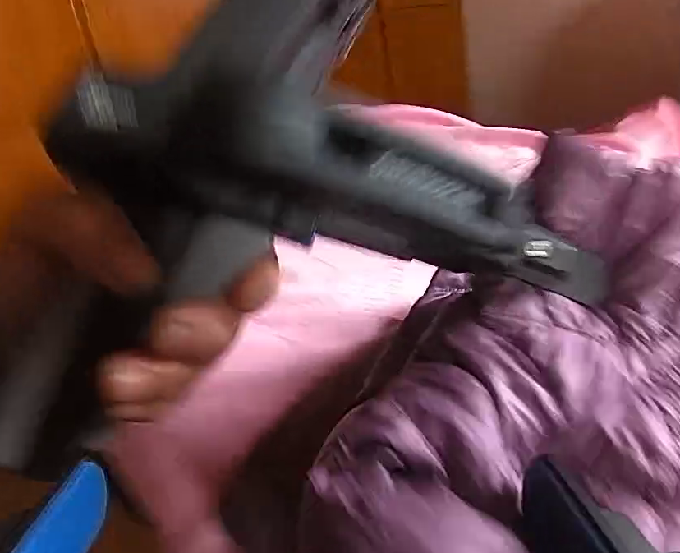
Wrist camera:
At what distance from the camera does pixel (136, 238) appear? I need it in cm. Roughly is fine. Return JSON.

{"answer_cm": 12}

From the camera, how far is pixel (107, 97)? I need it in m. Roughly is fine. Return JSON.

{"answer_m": 0.10}

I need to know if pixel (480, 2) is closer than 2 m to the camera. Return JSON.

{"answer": true}

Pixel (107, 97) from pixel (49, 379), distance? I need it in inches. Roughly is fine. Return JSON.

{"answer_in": 3}

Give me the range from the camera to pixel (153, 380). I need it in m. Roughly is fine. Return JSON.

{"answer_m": 0.13}

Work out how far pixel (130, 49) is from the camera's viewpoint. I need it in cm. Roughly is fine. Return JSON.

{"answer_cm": 90}

